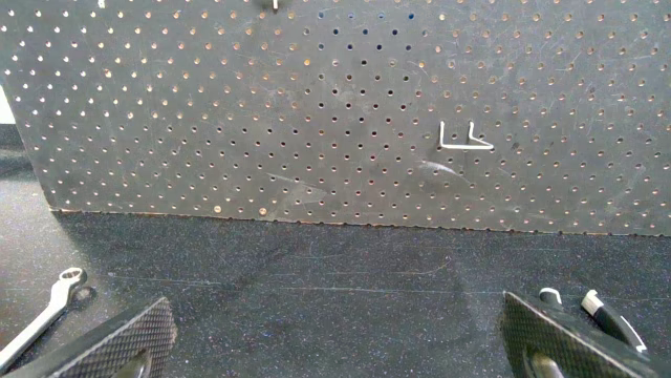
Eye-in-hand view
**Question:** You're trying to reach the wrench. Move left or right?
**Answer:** left

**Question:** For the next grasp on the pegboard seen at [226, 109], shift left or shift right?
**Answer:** left

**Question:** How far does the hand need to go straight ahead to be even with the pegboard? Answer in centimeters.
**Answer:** 26 centimeters

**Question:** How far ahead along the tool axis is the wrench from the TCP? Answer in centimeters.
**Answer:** 16 centimeters

